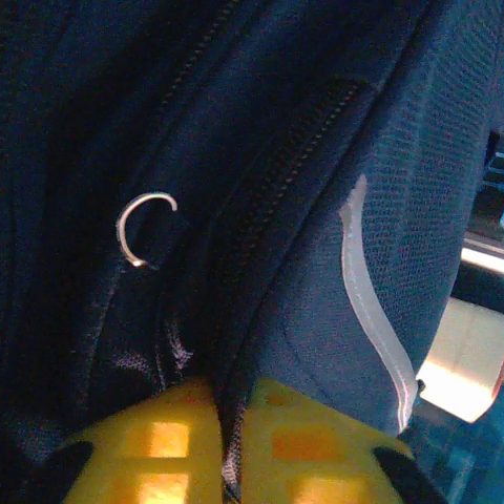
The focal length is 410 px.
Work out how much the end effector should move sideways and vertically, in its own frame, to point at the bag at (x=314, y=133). 1.5 centimetres to the right; 5.7 centimetres up
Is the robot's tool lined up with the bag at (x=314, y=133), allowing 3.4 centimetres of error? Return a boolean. False
